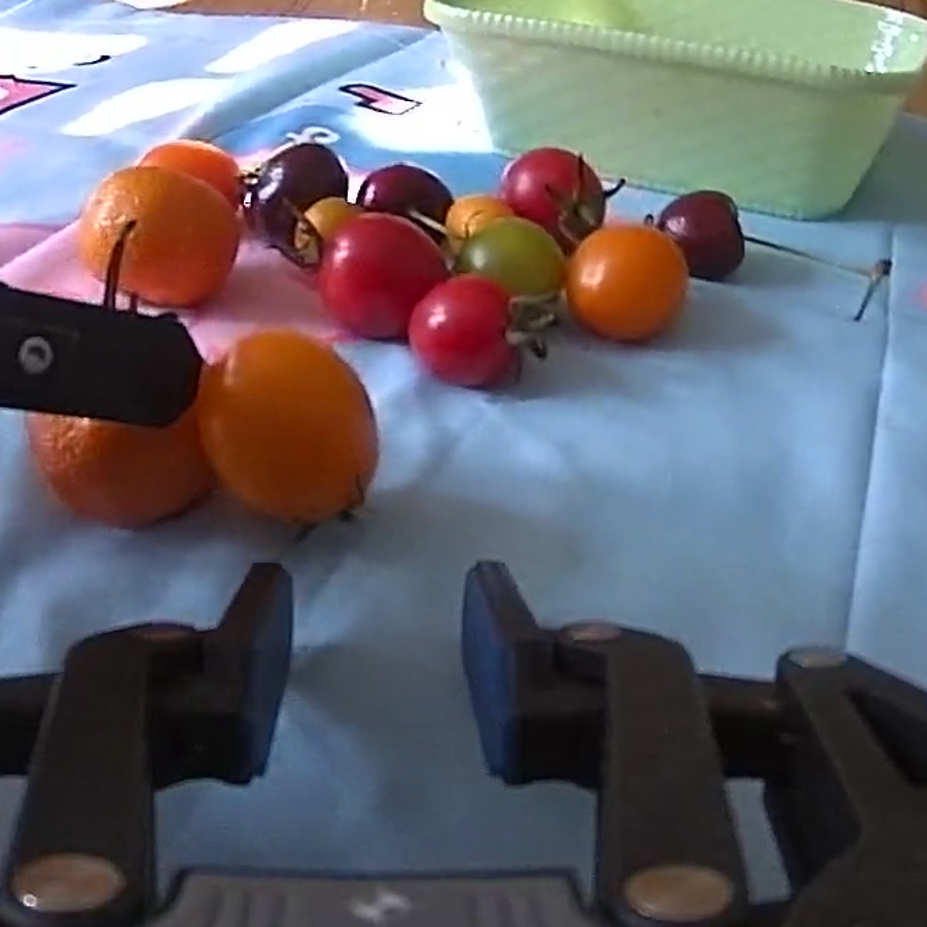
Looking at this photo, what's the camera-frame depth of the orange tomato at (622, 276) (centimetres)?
~23.8 cm
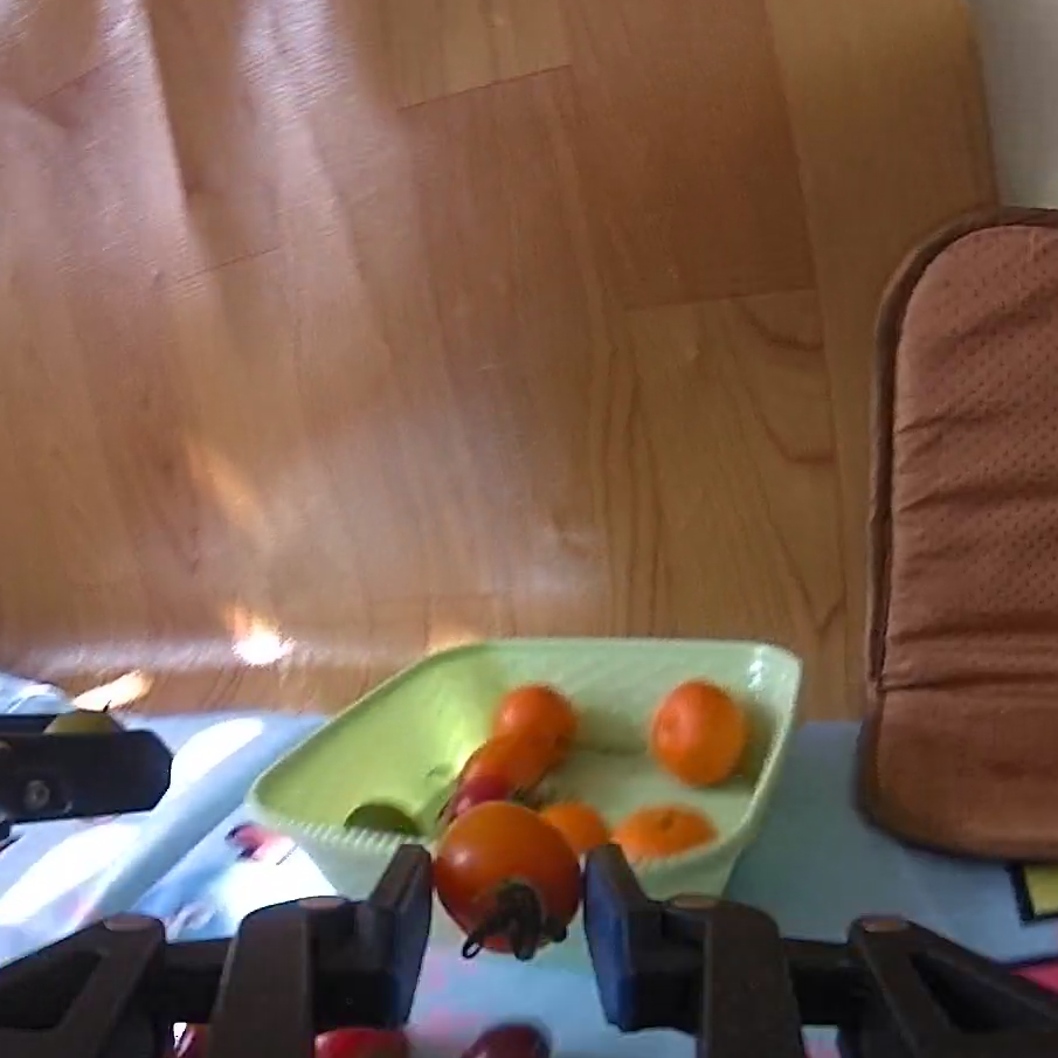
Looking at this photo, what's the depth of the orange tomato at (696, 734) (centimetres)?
~33.7 cm
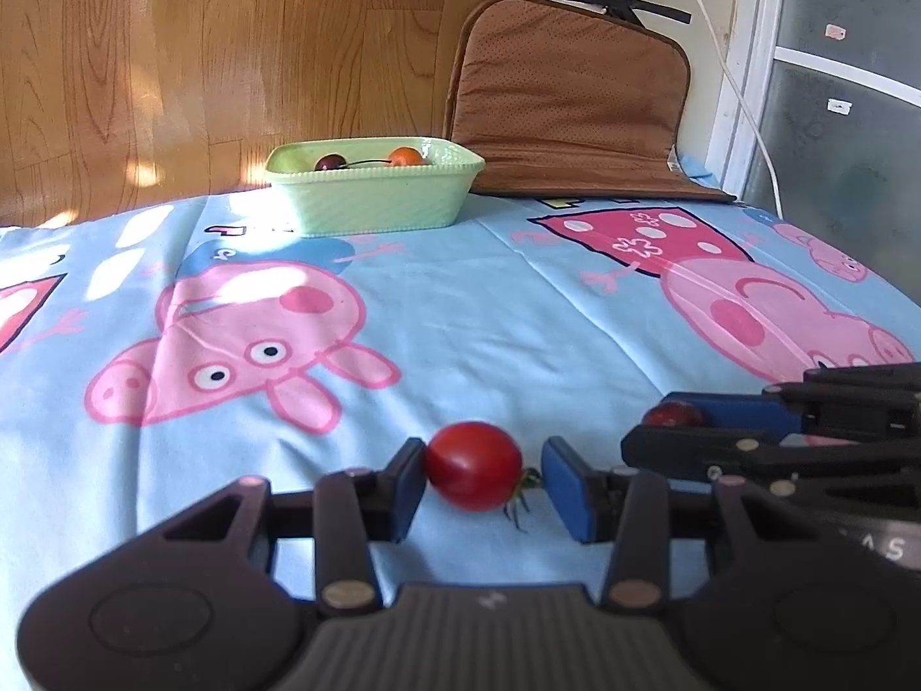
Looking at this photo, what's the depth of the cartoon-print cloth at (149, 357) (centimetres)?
~20.5 cm
